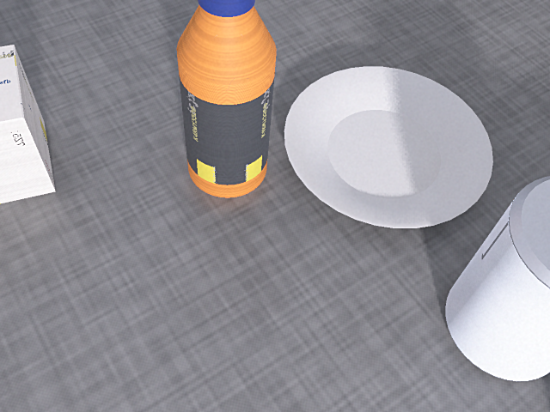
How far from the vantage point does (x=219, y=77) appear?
0.32 meters

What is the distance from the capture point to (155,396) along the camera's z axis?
0.33m

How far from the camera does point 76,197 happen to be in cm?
40.1

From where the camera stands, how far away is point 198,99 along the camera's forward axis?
13.17 inches

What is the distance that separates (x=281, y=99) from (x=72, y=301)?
21.8 centimetres

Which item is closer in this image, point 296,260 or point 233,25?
point 233,25

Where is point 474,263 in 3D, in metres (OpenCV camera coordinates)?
(0.110, 0.031, 0.326)

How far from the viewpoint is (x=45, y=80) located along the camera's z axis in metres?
0.46

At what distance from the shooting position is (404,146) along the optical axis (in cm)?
43.9

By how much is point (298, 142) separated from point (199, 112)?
99mm

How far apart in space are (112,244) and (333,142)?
0.17m

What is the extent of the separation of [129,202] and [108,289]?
0.215 ft

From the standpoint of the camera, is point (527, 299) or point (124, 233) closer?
point (527, 299)

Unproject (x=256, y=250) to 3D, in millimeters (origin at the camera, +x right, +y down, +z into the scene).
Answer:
(-12, 29, 387)

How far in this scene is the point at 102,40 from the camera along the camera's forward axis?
19.20 inches

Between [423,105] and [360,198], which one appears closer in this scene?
[360,198]

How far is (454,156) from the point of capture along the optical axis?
43.1 centimetres

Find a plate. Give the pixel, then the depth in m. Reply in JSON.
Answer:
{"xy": [388, 147], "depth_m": 0.438}
